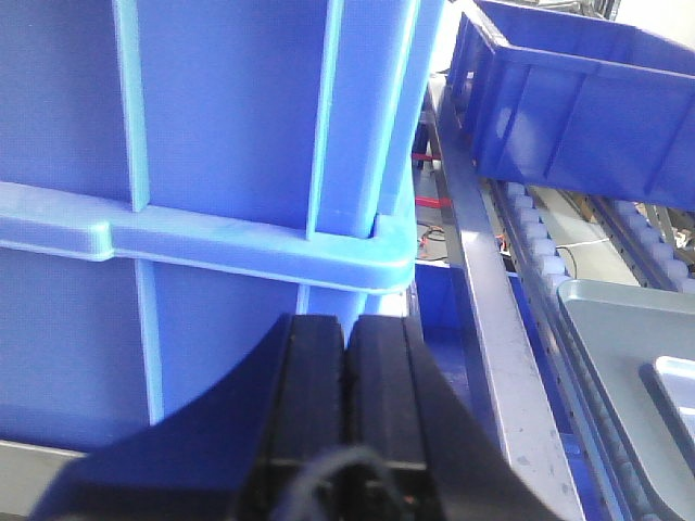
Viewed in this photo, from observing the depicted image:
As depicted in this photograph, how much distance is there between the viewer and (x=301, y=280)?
22.1 cm

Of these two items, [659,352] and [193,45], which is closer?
[193,45]

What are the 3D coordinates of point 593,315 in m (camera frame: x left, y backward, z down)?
(-0.221, -0.461, 0.068)

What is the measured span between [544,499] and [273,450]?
0.266 m

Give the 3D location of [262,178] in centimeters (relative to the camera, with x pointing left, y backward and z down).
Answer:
(3.0, -21.9, -2.4)

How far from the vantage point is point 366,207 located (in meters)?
0.223

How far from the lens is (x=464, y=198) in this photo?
0.621 m

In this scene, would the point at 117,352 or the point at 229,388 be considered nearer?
the point at 229,388

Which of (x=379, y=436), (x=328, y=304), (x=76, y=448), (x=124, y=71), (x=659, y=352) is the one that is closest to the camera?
(x=379, y=436)

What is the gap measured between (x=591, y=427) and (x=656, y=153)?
16.55 inches

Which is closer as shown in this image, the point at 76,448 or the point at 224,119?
the point at 224,119

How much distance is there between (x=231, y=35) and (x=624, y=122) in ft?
1.873

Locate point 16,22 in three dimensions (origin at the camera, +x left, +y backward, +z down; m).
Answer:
(0.114, -0.194, -0.077)

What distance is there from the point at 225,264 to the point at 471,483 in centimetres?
16.7

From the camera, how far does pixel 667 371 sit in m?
0.400

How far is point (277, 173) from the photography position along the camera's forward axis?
0.710 feet

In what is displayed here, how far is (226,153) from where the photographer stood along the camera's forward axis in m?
0.215

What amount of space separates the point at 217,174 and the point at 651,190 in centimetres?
64.4

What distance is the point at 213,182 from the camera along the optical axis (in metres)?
0.222

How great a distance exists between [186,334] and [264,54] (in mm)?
136

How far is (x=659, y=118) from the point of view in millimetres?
613

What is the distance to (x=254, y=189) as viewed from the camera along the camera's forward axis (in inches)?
8.74

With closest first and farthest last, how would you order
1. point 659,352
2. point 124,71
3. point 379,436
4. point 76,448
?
point 379,436 → point 124,71 → point 76,448 → point 659,352
